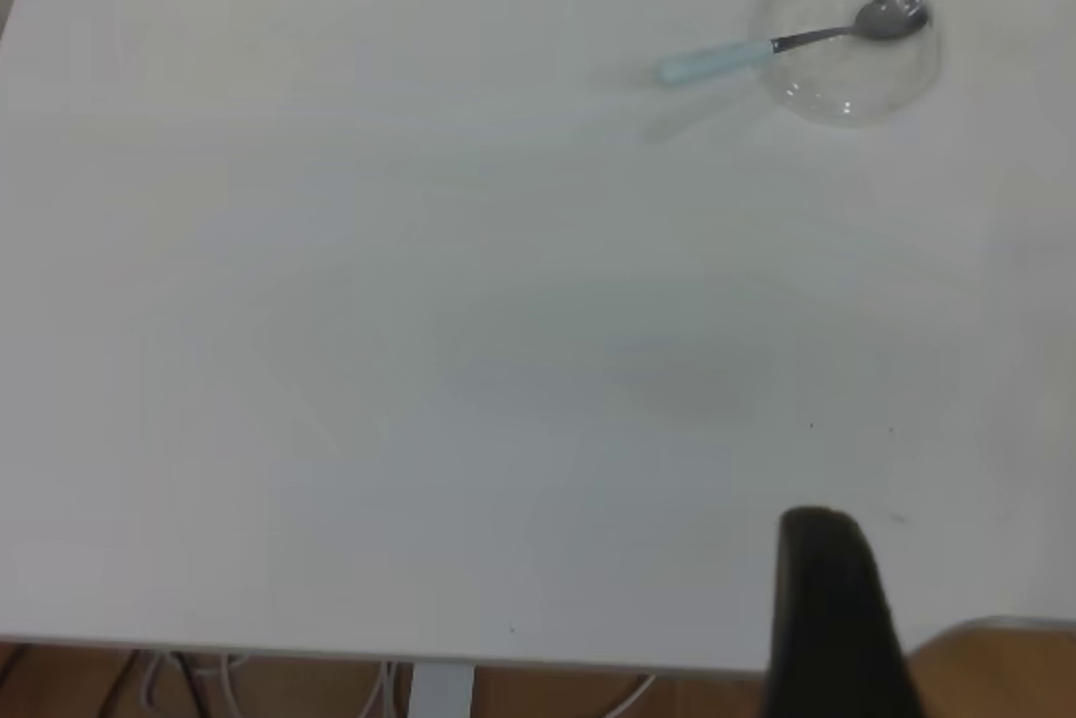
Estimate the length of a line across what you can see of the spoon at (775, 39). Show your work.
Physical span: about 13.0 cm
Opposite edges: (657, 64), (927, 9)
Span in the image = sqrt((927 - 657)^2 + (64 - 9)^2) = 276 px
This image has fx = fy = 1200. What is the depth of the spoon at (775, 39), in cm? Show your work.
Depth = focal length * physical span / span in the image = 1200 * 13.0 / 276 = 56.5 cm
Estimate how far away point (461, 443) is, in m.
0.488
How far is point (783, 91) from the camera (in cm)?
55.5
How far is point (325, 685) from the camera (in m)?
1.359
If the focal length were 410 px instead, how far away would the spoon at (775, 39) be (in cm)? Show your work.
Depth = focal length * physical span / span in the image = 410 * 13.0 / 276 = 19.3 cm
